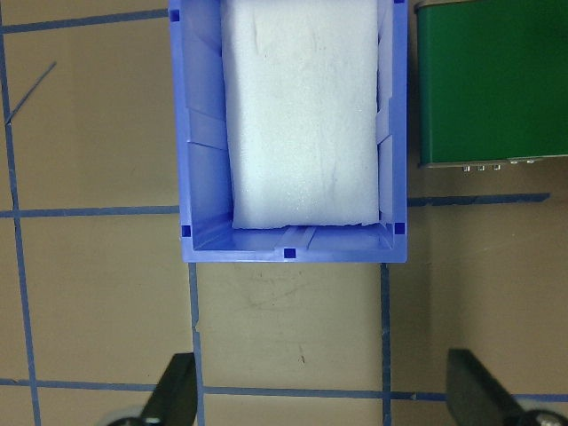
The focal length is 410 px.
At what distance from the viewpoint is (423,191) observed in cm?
47.8

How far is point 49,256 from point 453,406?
1.814 feet

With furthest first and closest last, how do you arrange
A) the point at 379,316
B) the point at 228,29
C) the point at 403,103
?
the point at 379,316, the point at 228,29, the point at 403,103

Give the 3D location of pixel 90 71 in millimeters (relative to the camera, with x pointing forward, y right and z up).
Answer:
(515, -245, 180)

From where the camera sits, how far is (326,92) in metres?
0.447

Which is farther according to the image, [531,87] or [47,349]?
[47,349]

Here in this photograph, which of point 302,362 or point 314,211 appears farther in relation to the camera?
point 302,362

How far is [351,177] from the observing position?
0.452 m

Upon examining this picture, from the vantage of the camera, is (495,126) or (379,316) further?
(379,316)

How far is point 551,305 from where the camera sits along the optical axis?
0.473m

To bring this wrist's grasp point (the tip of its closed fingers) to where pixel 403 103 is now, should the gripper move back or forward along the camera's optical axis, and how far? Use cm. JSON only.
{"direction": "forward", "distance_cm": 17.7}

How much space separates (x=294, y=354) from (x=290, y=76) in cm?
33.4

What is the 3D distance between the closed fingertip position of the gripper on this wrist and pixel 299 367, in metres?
0.382

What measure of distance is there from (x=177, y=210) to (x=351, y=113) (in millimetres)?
244

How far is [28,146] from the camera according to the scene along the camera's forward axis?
536 mm

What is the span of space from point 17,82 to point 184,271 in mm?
325

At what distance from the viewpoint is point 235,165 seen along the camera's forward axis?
0.467 metres

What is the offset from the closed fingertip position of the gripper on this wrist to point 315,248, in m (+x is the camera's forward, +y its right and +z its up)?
(0.205, 0.013, 0.028)

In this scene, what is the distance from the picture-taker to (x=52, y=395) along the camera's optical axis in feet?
1.863

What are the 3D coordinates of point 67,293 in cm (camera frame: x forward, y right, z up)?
(54.9, -29.3, -10.5)

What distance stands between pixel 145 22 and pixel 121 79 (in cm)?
7.5

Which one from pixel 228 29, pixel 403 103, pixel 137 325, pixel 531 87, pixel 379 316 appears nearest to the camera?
pixel 403 103

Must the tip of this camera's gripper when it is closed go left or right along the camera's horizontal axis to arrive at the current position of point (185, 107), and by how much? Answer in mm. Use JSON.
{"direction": "left", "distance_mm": 102}

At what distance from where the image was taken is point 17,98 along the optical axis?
0.532m

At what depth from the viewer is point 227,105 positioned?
18.24 inches

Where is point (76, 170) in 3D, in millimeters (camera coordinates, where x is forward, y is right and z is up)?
(531, -270, 57)

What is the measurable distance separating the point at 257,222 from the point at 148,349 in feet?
0.776
